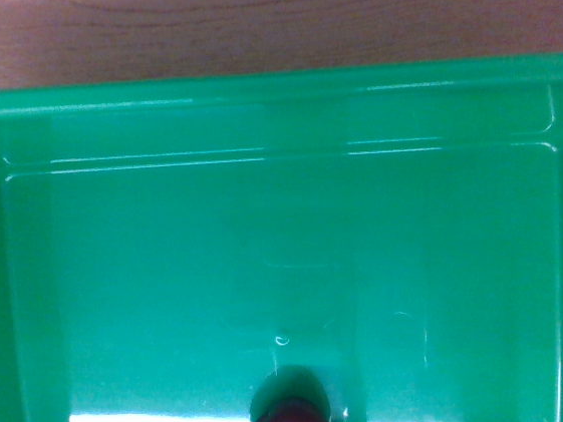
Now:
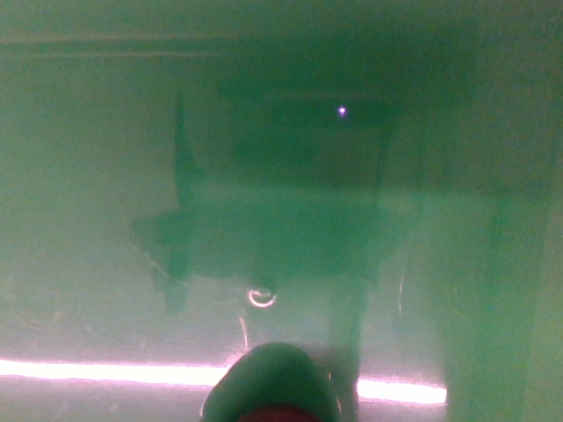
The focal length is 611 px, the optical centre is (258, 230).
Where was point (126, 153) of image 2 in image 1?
[210, 265]
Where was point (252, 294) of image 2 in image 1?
[277, 338]
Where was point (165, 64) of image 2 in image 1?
[229, 220]
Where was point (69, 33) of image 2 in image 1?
[182, 207]
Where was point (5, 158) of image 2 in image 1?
[147, 269]
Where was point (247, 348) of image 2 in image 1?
[275, 368]
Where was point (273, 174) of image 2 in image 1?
[286, 274]
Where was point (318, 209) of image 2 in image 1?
[311, 291]
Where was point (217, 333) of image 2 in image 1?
[258, 360]
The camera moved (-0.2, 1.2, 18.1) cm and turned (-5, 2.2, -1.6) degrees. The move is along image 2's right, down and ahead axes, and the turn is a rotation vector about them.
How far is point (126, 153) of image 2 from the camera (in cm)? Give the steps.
In image 1: (210, 265)
Lens distortion: small
With the camera's turn undone = (210, 265) rotated by (5, -2.2, 1.6) degrees = (186, 210)
Disparity in x = 186 - 126 = 60 px
Pixels from centre = 186 - 258 = -72 px
Depth = (focal length * move right - pixels from centre * move ahead) / disparity = (611 * (-0.2) - (-72) * 18.1) / 60 = (-122.2 - (-1303.2)) / 60 = 1181 / 60 = 19.7 cm
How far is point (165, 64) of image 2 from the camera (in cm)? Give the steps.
In image 1: (229, 220)
Lens distortion: small
With the camera's turn undone = (229, 220) rotated by (5, -2.2, 1.6) degrees = (206, 165)
Disparity in y = 165 - 64 = 101 px
Pixels from centre = 165 - 230 = -65 px
Depth = (focal length * move down - pixels from centre * move ahead) / disparity = (611 * 1.2 - (-65) * 18.1) / 101 = (733.2 - (-1176.5)) / 101 = 1909.7 / 101 = 18.9 cm
